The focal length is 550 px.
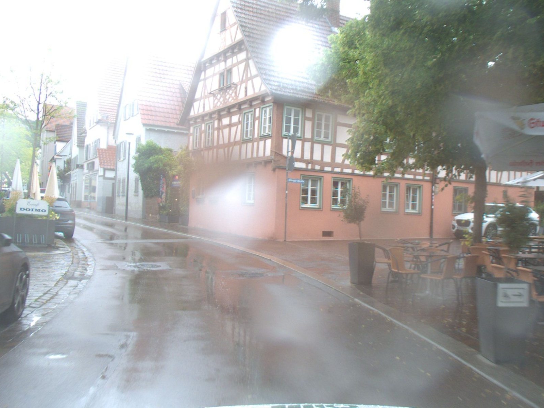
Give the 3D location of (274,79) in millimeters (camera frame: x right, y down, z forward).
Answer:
(118, -4720, 21751)

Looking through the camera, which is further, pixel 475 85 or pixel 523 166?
pixel 475 85

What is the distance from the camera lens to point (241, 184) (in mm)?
23935

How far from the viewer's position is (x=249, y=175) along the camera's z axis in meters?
23.7

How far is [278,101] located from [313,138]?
209 cm

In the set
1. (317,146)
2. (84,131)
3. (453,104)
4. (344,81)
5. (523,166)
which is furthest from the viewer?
(84,131)

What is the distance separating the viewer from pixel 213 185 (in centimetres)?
2674

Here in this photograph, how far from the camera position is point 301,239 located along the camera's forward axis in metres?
21.8

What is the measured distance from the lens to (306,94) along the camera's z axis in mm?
21888

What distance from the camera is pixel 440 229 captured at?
25.9 m

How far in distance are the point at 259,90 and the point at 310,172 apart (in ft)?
12.6

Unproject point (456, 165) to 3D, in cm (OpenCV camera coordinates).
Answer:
(437, -86, 1285)

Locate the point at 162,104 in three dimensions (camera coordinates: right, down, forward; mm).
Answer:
(-7362, -6369, 36921)

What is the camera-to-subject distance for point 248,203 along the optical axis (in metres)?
23.4

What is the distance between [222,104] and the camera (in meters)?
25.3

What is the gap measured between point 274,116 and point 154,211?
48.1ft

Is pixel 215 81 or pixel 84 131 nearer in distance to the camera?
pixel 215 81

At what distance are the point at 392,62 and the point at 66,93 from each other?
33.9 ft

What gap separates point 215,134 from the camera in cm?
2612

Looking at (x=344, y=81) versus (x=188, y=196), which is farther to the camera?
(x=188, y=196)

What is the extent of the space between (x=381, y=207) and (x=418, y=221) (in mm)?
2316

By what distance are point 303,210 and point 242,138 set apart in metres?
4.32

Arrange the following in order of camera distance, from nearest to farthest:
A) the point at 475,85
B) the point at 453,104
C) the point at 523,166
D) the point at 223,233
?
the point at 523,166 → the point at 475,85 → the point at 453,104 → the point at 223,233
